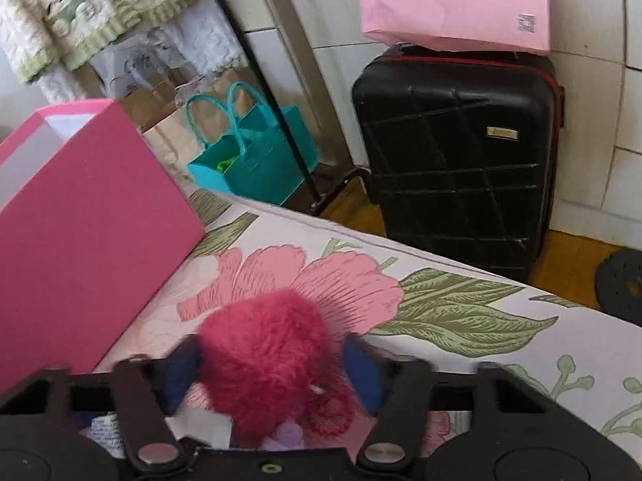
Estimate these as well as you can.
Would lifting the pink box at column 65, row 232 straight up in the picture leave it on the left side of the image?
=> yes
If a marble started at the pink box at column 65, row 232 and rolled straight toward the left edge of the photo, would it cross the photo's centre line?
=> no
